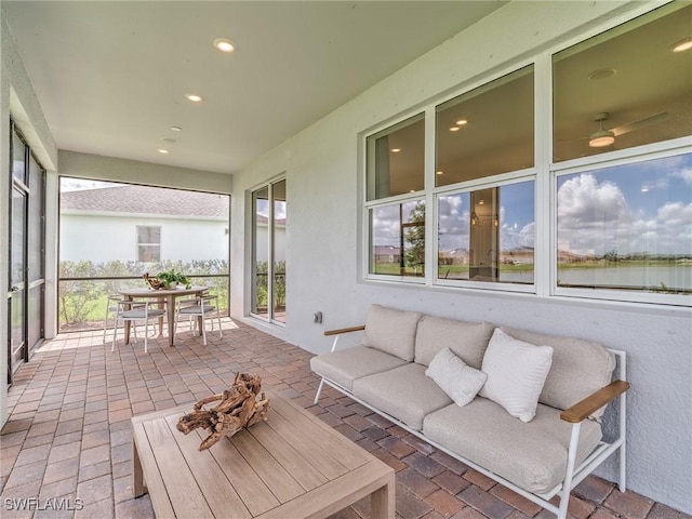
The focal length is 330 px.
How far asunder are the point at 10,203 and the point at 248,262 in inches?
146

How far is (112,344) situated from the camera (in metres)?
4.62

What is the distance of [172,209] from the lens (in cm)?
753

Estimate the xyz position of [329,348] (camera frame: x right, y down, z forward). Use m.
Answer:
(-0.20, 1.07, 4.02)

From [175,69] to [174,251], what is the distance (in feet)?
16.1

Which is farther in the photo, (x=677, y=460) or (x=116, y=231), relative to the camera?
(x=116, y=231)

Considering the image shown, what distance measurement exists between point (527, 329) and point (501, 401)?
0.59m

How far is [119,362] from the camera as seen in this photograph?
3.95 m

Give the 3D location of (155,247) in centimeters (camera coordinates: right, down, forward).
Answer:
(-403, -26, 706)

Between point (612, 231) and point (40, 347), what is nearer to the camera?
point (612, 231)

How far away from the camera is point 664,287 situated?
69.1 inches

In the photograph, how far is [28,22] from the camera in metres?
2.37

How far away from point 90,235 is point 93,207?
0.98 m

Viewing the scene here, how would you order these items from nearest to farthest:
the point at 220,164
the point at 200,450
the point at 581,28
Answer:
the point at 200,450
the point at 581,28
the point at 220,164

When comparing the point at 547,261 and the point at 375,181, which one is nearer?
the point at 547,261

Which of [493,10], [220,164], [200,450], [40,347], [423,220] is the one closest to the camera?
[200,450]

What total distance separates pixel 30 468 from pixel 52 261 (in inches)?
163

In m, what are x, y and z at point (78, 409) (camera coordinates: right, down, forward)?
(-2.19, 1.23, 2.74)

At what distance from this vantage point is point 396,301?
10.4 ft

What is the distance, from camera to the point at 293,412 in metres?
1.82

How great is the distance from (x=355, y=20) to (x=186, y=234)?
6.21 m

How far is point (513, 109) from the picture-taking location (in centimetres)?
249

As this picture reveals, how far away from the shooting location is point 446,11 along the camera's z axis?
231 cm
